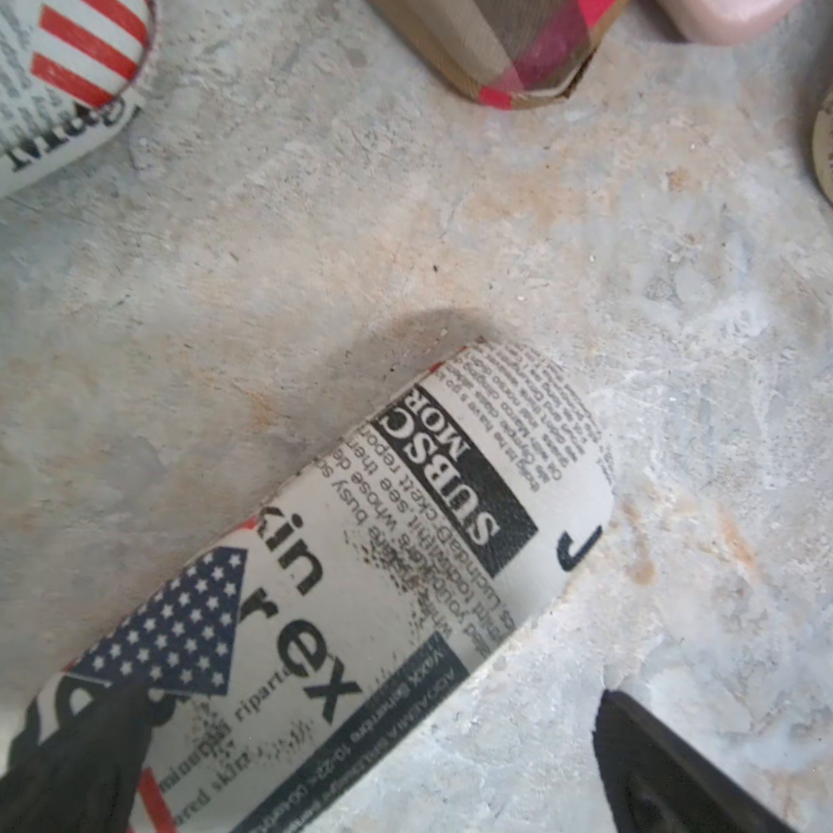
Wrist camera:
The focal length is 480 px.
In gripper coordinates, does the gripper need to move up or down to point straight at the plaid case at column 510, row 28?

up

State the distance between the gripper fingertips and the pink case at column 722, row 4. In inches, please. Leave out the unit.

7.5

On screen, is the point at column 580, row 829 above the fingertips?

no

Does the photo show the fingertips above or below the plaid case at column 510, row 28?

below

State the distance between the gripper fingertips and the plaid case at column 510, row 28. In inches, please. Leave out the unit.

5.5

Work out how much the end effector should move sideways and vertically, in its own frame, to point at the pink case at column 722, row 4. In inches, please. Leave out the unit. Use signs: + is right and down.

[3.8, -4.9]

